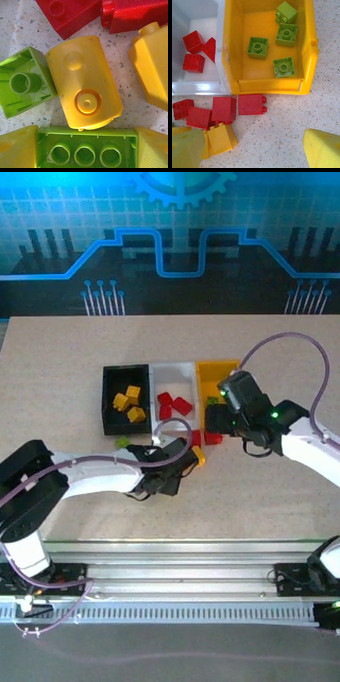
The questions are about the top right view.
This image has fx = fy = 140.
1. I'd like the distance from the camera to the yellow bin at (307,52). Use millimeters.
178
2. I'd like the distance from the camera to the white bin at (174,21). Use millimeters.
244
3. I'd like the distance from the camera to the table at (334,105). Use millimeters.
225
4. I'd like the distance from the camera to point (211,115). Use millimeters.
217
